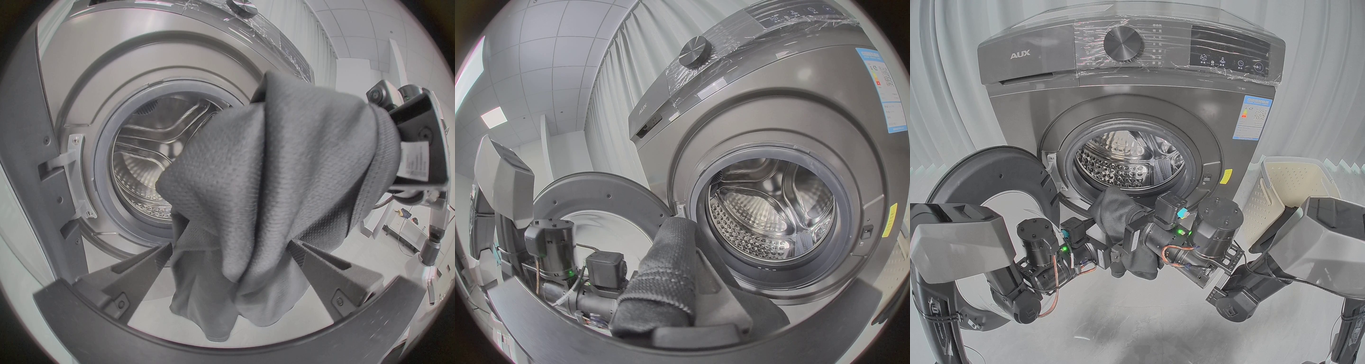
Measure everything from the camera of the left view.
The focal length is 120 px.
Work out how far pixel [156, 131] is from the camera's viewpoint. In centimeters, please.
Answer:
37.2 centimeters
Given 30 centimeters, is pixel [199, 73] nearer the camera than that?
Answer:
yes
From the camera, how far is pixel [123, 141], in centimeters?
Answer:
32.8 centimeters
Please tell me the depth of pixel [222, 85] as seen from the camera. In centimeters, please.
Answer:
16.3 centimeters
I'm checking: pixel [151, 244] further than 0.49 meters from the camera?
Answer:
no
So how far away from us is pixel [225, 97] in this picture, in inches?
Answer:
6.8 inches
